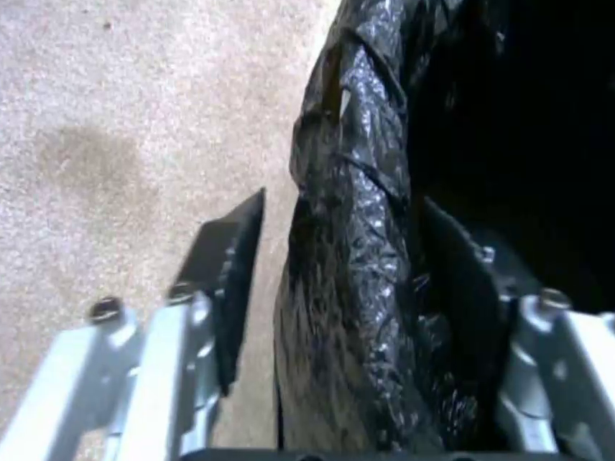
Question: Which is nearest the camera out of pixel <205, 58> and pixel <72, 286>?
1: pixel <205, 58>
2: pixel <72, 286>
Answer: 2

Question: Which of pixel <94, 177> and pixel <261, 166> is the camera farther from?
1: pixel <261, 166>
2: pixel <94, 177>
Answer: 1

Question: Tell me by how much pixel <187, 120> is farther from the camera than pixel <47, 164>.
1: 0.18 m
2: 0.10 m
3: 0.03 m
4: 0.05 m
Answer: 4

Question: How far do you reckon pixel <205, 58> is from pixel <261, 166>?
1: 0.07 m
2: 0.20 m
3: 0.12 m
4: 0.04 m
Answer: 3

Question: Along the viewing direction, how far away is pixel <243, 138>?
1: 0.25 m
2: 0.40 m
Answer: 2

